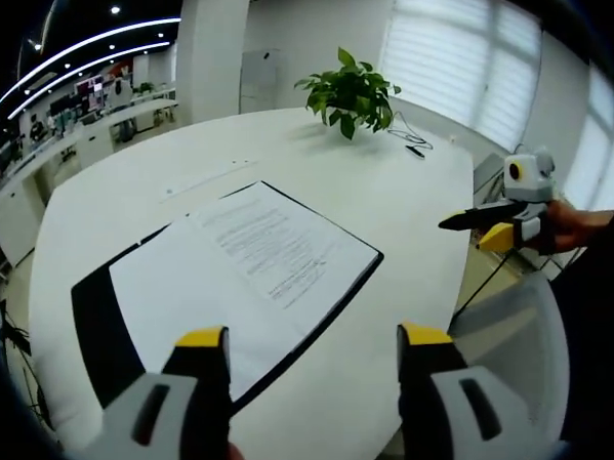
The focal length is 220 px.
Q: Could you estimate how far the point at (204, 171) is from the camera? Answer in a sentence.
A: The point at (204, 171) sits 51.0 centimeters from the camera.
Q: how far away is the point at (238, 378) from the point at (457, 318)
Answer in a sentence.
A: In the real scene, the point at (457, 318) and the point at (238, 378) are separated by 32.2 centimeters, point to point.
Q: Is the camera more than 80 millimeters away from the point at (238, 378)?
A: Yes.
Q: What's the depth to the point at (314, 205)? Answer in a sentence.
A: In camera coordinates, the point at (314, 205) has a depth of 44.1 centimeters.
